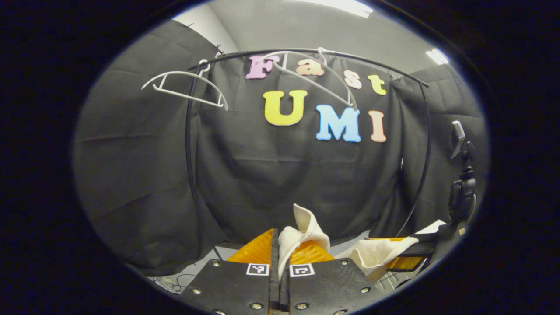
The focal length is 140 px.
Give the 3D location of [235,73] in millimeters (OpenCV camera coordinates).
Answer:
(-379, -826, 934)

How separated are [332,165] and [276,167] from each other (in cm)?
37.4

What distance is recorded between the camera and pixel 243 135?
906 mm

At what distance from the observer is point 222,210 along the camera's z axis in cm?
93.2

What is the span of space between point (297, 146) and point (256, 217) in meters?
0.64

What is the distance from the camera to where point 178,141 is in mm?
755

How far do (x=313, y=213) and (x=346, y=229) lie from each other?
1.256 feet

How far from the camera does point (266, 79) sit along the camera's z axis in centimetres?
92.1

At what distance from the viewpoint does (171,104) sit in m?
0.65

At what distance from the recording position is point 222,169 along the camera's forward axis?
91.6 cm

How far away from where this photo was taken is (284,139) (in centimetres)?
89.9

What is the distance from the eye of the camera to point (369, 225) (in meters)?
0.95

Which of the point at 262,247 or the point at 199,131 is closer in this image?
the point at 262,247

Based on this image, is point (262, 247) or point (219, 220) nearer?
point (262, 247)

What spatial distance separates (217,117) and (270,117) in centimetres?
38.4

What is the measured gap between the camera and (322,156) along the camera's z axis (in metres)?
0.89

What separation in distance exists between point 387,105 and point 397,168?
62.6 cm

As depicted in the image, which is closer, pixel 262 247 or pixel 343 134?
pixel 262 247

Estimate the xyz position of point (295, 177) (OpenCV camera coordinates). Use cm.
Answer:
(10.3, 13.5, 90.0)

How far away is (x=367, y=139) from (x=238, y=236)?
1.34 metres

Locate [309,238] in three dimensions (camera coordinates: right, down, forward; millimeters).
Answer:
(27, 80, 104)
